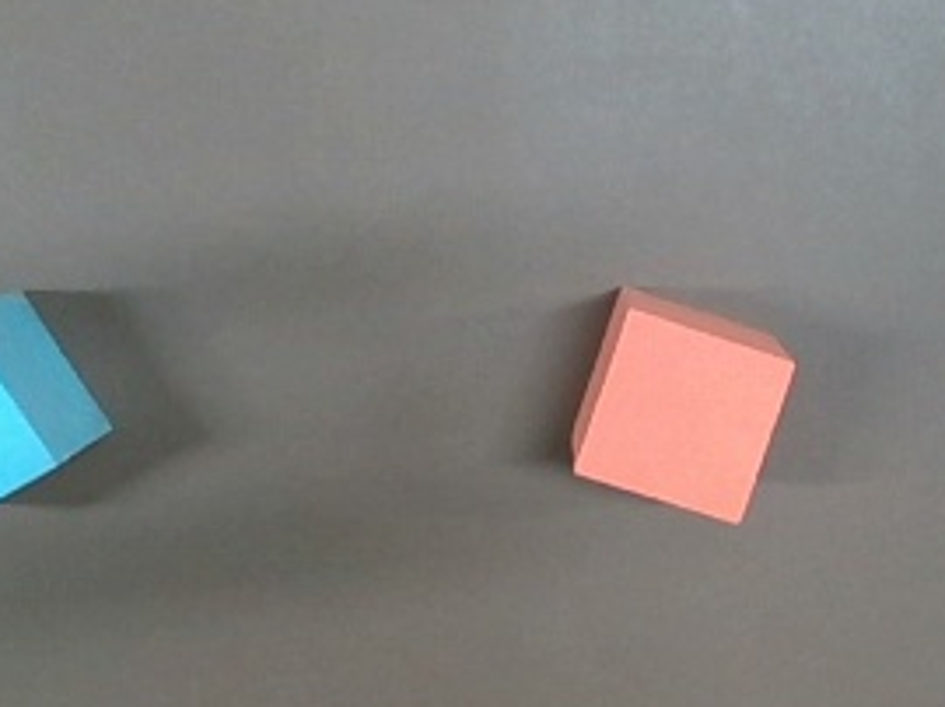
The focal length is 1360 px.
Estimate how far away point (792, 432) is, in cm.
51.5
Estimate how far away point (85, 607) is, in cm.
51.7
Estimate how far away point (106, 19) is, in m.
0.478
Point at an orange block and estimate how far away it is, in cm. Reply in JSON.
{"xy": [691, 383], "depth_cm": 44.7}
